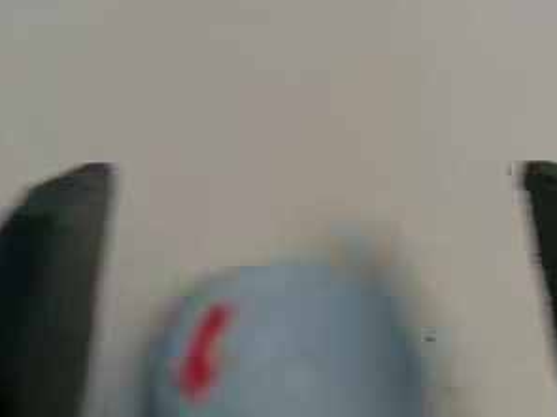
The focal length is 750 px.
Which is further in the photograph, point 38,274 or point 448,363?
point 448,363

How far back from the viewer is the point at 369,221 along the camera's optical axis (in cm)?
17.8

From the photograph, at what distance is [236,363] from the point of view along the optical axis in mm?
154

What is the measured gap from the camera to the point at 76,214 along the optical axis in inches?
4.40

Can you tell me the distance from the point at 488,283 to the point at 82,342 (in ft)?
0.306

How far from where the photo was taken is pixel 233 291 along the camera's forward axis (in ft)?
0.544

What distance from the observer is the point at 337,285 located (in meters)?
0.167

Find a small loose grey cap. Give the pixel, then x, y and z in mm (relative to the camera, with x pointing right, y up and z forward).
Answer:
(289, 361), at (2, -31, 154)

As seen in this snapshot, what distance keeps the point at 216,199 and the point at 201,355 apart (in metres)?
0.041

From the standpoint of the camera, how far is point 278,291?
0.542 feet

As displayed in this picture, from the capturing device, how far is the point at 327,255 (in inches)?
6.80

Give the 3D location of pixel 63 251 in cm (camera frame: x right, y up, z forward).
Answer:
(-3.1, -0.6, 10.6)

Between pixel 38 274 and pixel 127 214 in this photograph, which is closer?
pixel 38 274

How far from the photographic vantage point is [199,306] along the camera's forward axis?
16.5cm

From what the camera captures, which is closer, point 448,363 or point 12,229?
point 12,229

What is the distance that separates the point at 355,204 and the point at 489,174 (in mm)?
35

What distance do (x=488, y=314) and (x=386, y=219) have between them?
1.24 inches

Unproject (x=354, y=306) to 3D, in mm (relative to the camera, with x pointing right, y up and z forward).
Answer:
(16, -21, 164)
